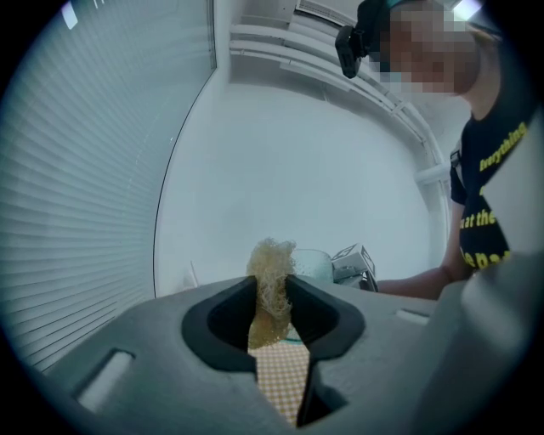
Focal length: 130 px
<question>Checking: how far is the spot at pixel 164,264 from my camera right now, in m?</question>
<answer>In camera coordinates, the spot at pixel 164,264 has a depth of 0.465 m.</answer>
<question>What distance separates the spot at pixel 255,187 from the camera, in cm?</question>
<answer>From the viewpoint of this photo, the spot at pixel 255,187 is 80.5 cm away.</answer>
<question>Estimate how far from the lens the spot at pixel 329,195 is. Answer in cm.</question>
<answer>The spot at pixel 329,195 appears at a camera distance of 89.4 cm.</answer>
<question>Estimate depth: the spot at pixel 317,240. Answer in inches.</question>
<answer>From the lens, the spot at pixel 317,240 is about 32.6 in away.</answer>
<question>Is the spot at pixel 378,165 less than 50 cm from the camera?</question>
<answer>No</answer>
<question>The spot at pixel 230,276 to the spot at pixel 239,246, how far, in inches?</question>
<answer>The distance from the spot at pixel 230,276 to the spot at pixel 239,246 is 7.5 in.</answer>
